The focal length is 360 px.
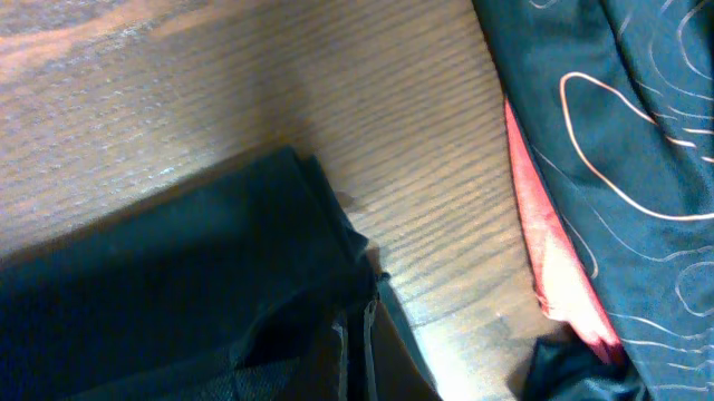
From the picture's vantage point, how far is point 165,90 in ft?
0.470

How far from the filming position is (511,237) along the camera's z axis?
184 mm

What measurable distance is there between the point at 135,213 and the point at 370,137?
10.5cm

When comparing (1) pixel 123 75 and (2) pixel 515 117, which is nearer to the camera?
(1) pixel 123 75

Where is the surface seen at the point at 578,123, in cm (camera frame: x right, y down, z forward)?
(10.1, -3.4, 16.2)

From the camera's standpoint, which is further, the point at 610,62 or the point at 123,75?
the point at 610,62

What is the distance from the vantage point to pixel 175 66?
142mm

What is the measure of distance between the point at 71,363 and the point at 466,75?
21.6cm

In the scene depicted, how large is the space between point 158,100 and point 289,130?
0.052 meters

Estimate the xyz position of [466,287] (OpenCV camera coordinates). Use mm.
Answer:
(58, 46, 185)

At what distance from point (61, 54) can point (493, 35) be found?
0.570 ft

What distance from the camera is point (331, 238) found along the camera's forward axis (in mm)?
163

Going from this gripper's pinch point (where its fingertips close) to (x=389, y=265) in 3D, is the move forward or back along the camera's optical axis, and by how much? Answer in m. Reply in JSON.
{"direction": "forward", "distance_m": 0.080}

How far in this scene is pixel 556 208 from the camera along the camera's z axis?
0.173 m

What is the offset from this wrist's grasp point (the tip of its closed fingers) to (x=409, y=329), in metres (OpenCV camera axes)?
(0.029, 0.031, 0.088)

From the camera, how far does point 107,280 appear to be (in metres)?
0.152

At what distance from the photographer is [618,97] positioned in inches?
6.44

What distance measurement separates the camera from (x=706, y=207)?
170mm

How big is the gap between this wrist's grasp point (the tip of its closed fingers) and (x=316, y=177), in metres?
0.081

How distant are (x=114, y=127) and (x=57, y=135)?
21mm

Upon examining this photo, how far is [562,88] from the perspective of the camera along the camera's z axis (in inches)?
6.28

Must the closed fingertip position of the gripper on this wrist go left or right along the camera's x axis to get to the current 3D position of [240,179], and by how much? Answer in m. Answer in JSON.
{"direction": "left", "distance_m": 0.048}

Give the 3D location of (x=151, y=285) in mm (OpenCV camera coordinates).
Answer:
(-87, 38, 155)
